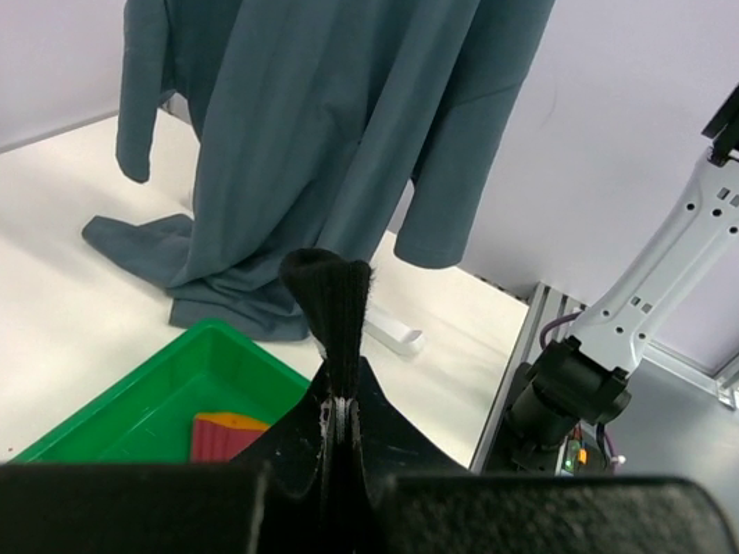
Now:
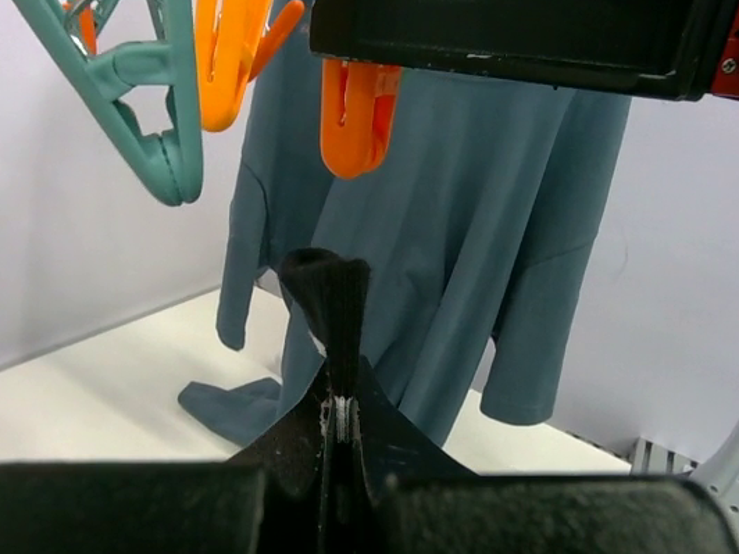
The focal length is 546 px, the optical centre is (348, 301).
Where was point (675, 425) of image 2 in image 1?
[572, 270]
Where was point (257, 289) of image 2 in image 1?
[162, 114]
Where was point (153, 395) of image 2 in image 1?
[53, 228]
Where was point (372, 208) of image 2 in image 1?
[291, 28]
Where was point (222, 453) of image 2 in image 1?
[136, 293]
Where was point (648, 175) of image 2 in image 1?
[586, 13]
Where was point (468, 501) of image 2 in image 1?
on the gripper
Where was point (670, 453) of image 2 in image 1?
[564, 296]
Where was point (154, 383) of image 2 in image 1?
[54, 217]
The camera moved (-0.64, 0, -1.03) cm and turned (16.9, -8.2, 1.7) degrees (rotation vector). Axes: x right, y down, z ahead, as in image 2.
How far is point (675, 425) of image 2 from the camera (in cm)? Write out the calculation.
In image 1: (572, 270)
Lens distortion: small
Without the rotation = (572, 270) rotated by (-16.9, 8.2, -1.7) degrees = (679, 429)
Disparity in x = 679 - 675 = 4 px, too small to triangulate
Estimated depth ≈ 75.8 cm
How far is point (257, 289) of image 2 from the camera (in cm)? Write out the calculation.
In image 1: (162, 114)
Lens distortion: small
Without the rotation = (162, 114) rotated by (-16.9, 8.2, -1.7) degrees = (251, 290)
Disparity in x = 251 - 257 = -6 px, too small to triangulate
Estimated depth ≈ 100.1 cm
